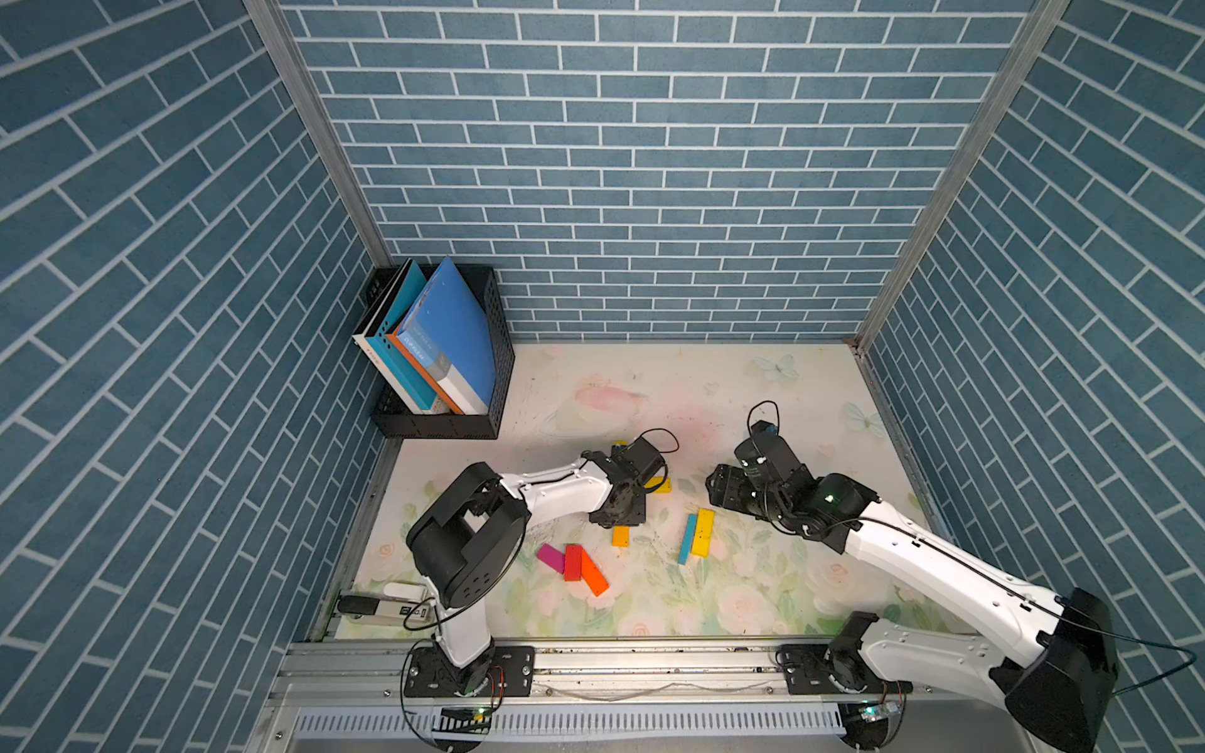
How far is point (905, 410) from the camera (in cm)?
110.5
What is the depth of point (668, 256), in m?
1.07
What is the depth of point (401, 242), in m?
1.04
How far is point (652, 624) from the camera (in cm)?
80.5
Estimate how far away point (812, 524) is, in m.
0.54
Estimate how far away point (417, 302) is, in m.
0.88
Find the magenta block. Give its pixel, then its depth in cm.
(546, 555), 87.2 cm
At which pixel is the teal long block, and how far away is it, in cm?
(690, 531), 87.7 cm
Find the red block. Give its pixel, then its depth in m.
(573, 565), 0.843 m
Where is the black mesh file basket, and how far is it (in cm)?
(392, 413), 105.3 cm
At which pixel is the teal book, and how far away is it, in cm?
(373, 335), 81.5 cm
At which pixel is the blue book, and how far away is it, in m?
(449, 325), 0.981 m
